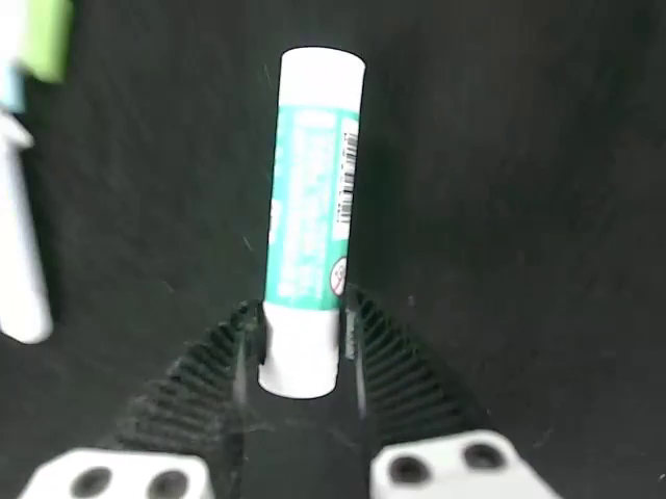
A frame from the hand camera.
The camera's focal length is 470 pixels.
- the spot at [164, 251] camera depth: 0.17m
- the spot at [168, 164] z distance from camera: 0.16m
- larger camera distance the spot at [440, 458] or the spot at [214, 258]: The spot at [214, 258]
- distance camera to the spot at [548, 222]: 0.18m
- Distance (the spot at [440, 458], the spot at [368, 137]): 0.12m
